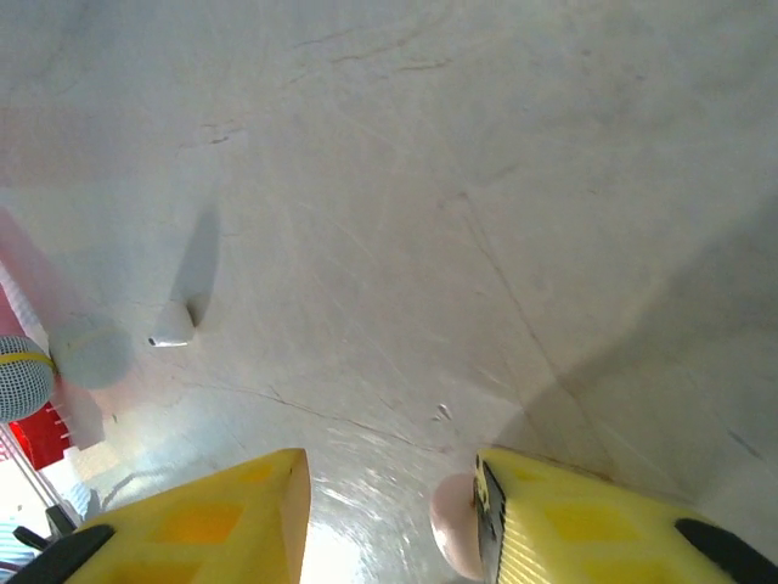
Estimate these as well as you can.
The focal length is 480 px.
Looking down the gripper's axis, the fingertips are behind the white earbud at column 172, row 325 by 8 centimetres.
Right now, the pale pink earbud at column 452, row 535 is 2 centimetres from the gripper tips.
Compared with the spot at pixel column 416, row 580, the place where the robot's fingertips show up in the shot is higher.
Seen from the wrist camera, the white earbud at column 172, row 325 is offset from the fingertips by 8 centimetres to the left.
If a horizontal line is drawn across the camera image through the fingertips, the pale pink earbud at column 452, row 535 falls below it.
